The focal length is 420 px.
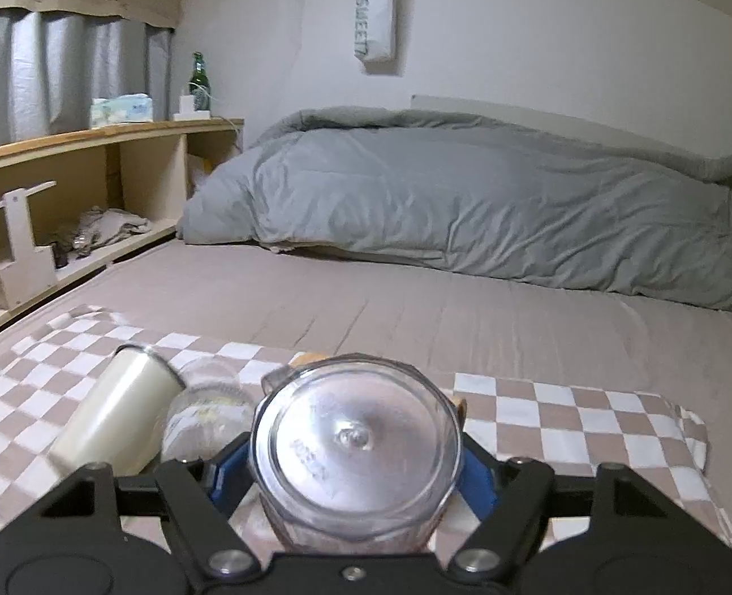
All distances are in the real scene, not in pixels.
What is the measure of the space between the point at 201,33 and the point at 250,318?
121.5cm

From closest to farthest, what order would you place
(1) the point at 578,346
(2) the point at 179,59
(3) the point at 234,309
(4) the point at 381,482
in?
1. (4) the point at 381,482
2. (1) the point at 578,346
3. (3) the point at 234,309
4. (2) the point at 179,59

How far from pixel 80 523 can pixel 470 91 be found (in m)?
1.36

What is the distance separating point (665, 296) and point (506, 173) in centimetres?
49.5

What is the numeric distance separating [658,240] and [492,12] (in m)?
0.83

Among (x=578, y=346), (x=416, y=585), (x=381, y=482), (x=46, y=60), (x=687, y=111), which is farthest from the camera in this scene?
(x=687, y=111)

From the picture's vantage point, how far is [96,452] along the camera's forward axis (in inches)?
8.58

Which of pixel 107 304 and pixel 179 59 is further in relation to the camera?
pixel 179 59

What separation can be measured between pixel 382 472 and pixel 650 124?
1.46 meters

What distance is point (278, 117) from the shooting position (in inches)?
51.96

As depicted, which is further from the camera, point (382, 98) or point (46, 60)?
point (382, 98)

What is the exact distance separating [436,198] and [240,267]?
0.47m

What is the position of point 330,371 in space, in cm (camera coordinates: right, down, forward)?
(-1.1, 2.2, 12.3)

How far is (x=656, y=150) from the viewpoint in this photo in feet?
3.37

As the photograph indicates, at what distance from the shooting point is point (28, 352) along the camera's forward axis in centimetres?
40.4

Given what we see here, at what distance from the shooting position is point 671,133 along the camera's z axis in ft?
3.43

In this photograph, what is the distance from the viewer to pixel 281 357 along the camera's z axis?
426mm

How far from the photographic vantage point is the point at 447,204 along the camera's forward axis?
93.5 cm

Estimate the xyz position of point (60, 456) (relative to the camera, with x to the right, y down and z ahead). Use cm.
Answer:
(-19.8, 9.8, 20.6)

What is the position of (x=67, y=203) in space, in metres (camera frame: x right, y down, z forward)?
(-0.795, -0.275, 0.911)

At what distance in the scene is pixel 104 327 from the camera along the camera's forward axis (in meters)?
0.47

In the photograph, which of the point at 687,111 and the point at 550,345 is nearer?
the point at 550,345

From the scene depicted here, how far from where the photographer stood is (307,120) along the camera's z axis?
117.7 cm
